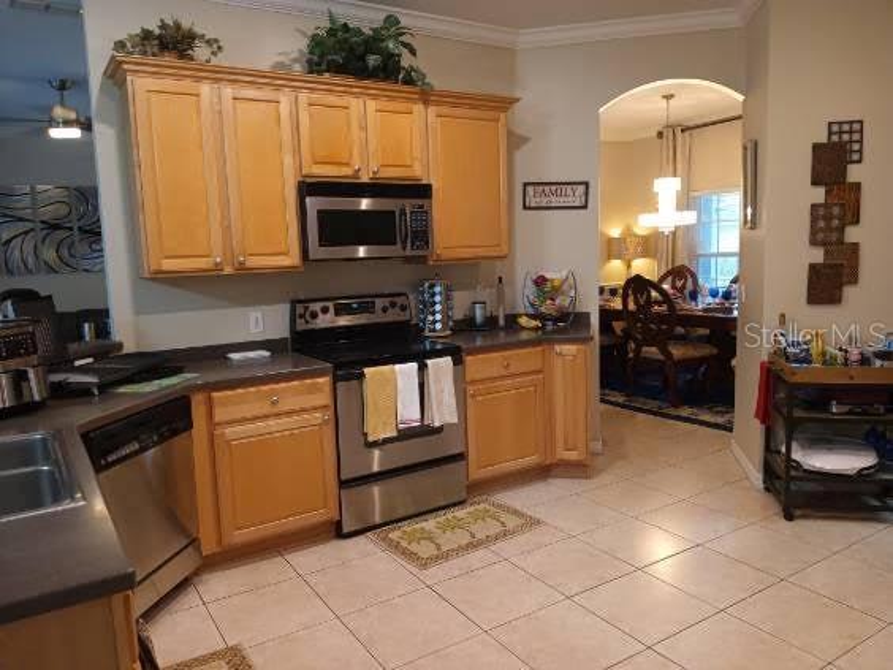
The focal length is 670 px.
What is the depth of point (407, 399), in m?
3.273
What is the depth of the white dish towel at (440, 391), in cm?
337.7
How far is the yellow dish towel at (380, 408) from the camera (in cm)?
319.5
